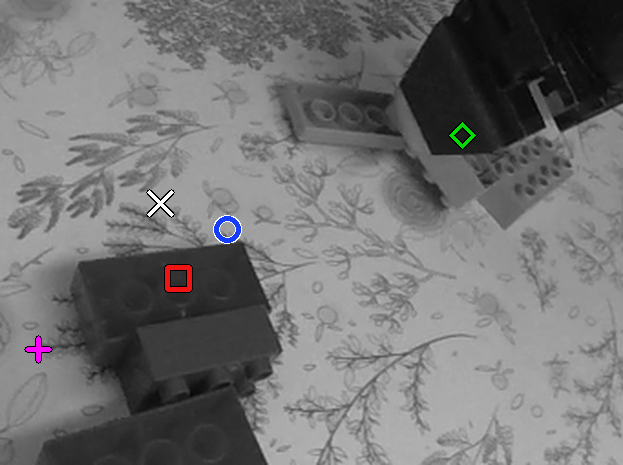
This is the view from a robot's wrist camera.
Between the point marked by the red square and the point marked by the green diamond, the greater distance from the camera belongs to the point marked by the green diamond.
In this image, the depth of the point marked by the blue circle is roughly 12.1 inches.
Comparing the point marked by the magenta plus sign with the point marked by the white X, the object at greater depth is the point marked by the white X.
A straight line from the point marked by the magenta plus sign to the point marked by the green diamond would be 7.6 inches long.
